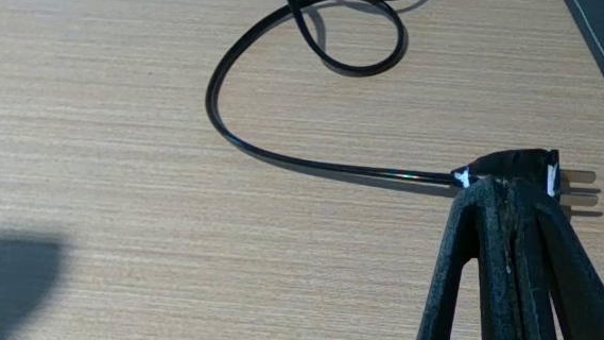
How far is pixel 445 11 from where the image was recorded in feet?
1.21

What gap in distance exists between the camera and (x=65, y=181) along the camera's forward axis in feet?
1.05

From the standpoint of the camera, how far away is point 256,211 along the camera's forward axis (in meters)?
0.29

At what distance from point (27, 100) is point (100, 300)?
5.22 inches

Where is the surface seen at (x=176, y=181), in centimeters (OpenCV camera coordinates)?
(-5.1, 0.5, 31.1)

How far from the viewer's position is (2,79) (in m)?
0.38

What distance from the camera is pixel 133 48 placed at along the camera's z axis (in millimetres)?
381

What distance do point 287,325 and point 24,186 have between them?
0.14 m

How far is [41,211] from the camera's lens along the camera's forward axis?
12.18 inches

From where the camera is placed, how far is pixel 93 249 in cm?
29.1

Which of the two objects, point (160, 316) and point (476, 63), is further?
point (476, 63)

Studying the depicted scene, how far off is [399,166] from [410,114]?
3.3 centimetres

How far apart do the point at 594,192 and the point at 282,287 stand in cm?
13.5

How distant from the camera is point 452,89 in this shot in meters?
0.33

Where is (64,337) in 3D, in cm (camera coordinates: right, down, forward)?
(-8.3, 6.1, 26.4)

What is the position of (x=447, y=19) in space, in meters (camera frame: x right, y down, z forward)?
(0.078, -0.080, 0.362)

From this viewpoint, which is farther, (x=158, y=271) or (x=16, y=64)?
(x=16, y=64)

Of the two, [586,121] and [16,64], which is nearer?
[586,121]

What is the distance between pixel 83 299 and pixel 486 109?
18.7 cm

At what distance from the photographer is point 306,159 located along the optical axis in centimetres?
30.2

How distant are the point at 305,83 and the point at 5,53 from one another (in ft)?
0.52
